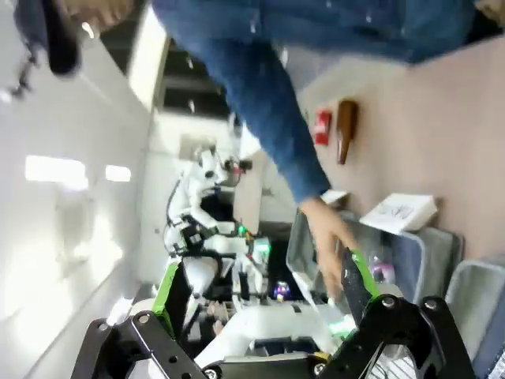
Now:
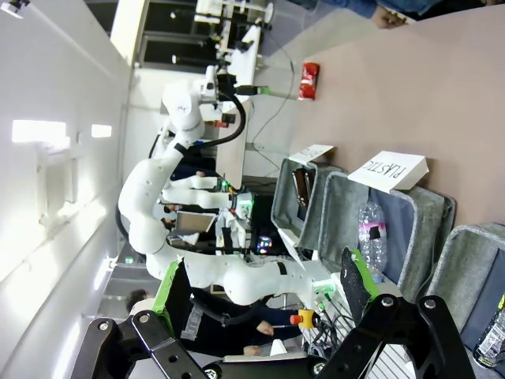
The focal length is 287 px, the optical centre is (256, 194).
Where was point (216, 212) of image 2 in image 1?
[233, 257]
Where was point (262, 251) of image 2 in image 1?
[279, 296]
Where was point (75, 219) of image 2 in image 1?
[91, 260]
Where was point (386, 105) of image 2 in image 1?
[395, 149]
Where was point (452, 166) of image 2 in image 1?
[459, 204]
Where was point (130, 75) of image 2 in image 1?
[149, 120]
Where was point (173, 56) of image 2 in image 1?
[192, 103]
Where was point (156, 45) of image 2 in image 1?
[175, 92]
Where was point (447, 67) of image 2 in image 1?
[450, 107]
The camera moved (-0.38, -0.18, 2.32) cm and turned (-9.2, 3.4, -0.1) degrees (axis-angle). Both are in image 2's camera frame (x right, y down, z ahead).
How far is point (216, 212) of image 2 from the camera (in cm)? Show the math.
Match in image 1: (233, 257)
Lens distortion: small
Corrected for the turn = (233, 257) rotated by (9.2, -3.4, 0.1) degrees = (216, 210)
Parallax in y = 210 − 212 = -2 px, too small to triangulate
Depth by eye ≈ 265.8 cm
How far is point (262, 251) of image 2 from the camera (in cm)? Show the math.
Match in image 1: (279, 296)
Lens distortion: small
Corrected for the turn = (279, 296) rotated by (9.2, -3.4, 0.1) degrees = (261, 246)
Parallax in y = 246 − 251 = -5 px, too small to triangulate
Depth by eye ≈ 257.3 cm
